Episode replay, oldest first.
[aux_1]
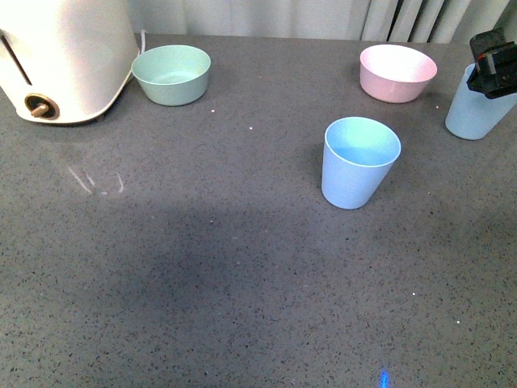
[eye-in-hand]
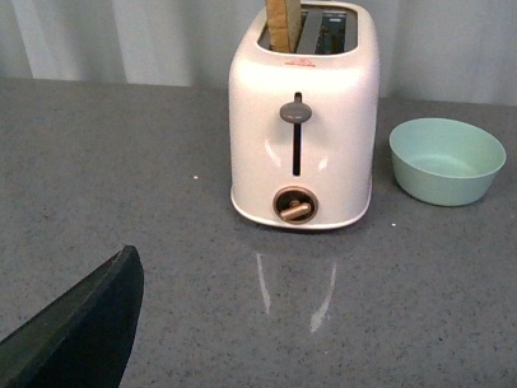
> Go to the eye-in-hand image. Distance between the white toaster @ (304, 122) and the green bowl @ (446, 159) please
About 26.6 centimetres.
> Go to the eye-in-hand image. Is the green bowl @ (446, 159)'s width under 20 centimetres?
Yes.
